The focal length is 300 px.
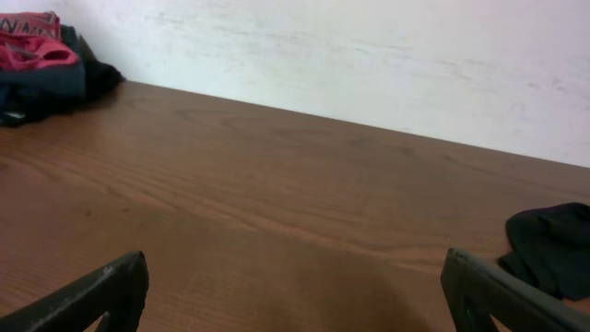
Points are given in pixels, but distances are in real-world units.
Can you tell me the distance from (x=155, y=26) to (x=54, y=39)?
6.86 inches

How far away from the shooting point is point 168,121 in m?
0.54

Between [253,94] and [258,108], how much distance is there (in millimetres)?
34

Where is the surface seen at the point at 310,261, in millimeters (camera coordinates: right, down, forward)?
(19, 101, 311)

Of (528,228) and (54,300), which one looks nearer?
(54,300)

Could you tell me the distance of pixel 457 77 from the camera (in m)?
0.53

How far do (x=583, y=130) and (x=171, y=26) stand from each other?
2.595 ft

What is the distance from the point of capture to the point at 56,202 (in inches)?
13.52

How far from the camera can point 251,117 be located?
1.919 ft

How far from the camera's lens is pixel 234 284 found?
279 millimetres

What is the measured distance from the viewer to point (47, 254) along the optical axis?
0.932 ft

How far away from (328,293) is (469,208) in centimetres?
25.8

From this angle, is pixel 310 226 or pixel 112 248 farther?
pixel 310 226

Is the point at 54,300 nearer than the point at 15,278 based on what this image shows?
Yes

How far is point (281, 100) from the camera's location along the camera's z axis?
24.67 inches

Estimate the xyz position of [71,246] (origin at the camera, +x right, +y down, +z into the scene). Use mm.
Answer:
(-220, 82, 295)

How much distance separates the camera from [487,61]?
50.2cm

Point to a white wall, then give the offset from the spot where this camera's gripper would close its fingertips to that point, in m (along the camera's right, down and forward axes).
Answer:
[370, 55], offset (0.142, -0.232, 0.447)
